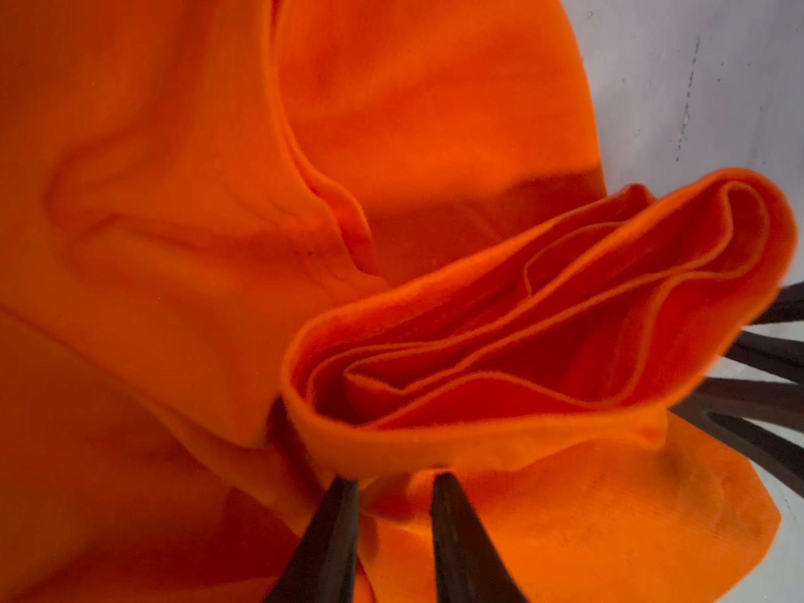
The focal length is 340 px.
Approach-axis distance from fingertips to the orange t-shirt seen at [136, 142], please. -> 29 mm
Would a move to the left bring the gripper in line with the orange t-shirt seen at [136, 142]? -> yes
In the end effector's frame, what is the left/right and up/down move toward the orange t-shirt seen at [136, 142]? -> left by 65 mm, then up by 82 mm
